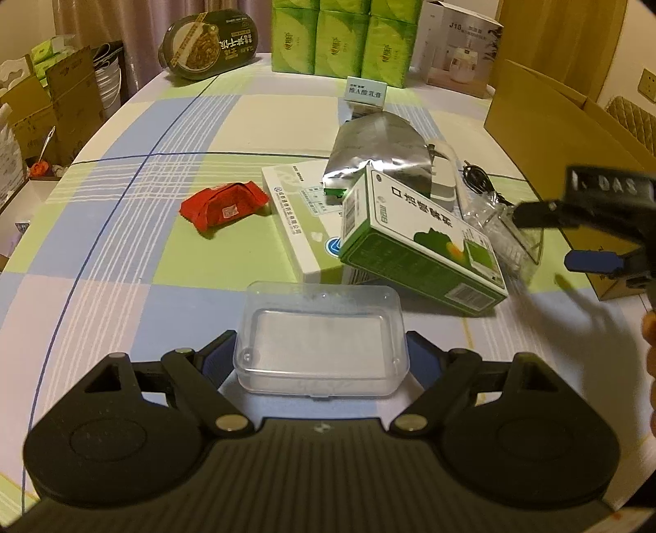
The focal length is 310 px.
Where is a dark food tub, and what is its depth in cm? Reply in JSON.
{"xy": [211, 41], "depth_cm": 41.4}
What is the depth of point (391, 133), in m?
0.234
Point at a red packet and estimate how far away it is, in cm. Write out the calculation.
Pixel: (224, 204)
Endpoints: (217, 187), (230, 222)
Size in the image = √((230 - 217)² + (222 - 187)²) = 37 px
Real size ≈ 2.9 cm
Distance = focal length · real size / size in the image = 310 · 2.9 / 37 = 24.3 cm
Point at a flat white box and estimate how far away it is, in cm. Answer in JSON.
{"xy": [304, 213], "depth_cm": 21.0}
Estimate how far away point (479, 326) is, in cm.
19.0
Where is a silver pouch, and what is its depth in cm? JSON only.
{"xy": [377, 152], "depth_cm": 22.0}
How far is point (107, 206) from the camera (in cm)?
23.6
